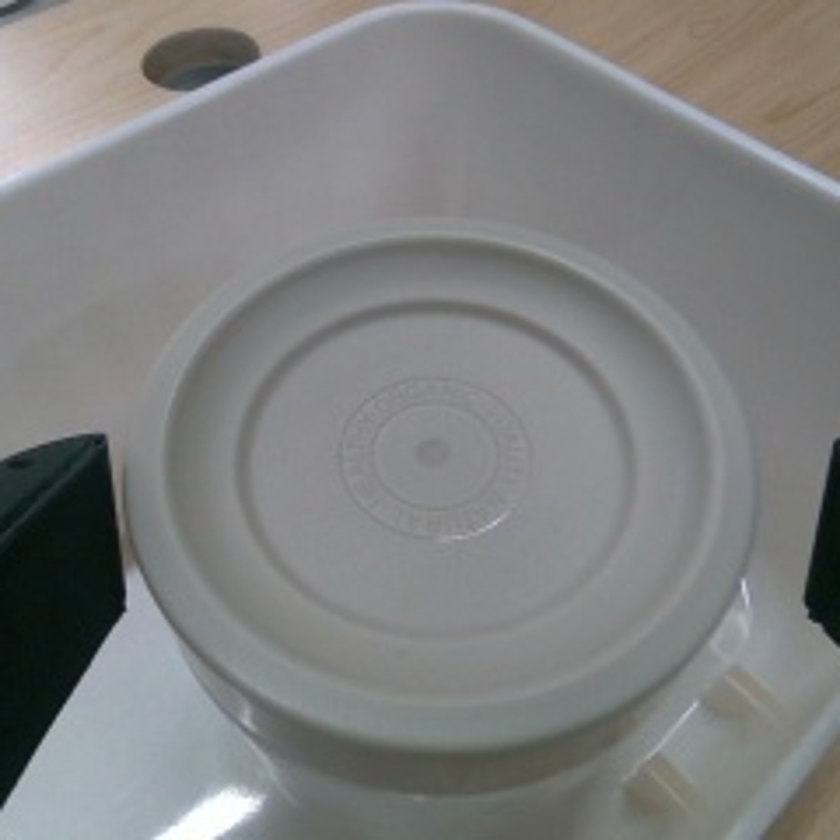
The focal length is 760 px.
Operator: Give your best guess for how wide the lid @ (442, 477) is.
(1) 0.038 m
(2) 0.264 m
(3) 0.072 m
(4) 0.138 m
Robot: 3
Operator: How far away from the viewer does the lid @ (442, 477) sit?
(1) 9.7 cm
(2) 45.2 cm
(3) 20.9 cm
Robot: 1
